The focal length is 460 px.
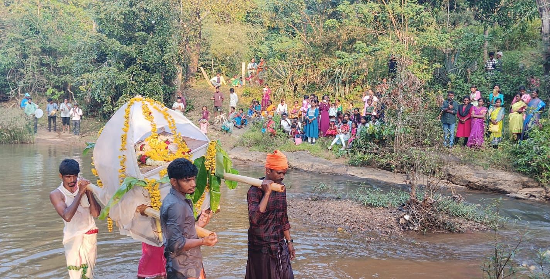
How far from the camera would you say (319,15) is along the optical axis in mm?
23547

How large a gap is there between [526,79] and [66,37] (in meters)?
22.8

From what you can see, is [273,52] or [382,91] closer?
[382,91]

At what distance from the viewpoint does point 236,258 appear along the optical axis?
6.71 meters

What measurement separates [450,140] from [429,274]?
834cm

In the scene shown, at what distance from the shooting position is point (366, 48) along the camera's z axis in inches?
761

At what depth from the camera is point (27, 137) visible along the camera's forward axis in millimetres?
19328

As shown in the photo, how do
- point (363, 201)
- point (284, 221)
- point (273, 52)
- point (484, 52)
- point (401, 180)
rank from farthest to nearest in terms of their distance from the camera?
point (273, 52), point (484, 52), point (401, 180), point (363, 201), point (284, 221)

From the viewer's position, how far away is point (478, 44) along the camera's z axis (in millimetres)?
17500

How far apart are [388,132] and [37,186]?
9257mm

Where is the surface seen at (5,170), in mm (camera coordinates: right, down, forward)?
(-7719, 873, 13188)

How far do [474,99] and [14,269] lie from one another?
13398mm

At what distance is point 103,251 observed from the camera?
6.94m

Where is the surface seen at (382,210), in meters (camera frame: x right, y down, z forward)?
(2.09, 1.38, 8.95)

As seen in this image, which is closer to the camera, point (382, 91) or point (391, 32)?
point (382, 91)

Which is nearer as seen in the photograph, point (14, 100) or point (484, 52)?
point (484, 52)

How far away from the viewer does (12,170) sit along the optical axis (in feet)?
43.5

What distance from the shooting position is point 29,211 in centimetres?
895

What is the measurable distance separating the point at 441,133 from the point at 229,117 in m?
9.67

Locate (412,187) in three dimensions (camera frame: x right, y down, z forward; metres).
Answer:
(2.49, 0.87, 8.34)

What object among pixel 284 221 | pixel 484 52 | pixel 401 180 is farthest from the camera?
pixel 484 52

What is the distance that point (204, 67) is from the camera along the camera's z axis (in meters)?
26.5

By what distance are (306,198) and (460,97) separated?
31.6ft
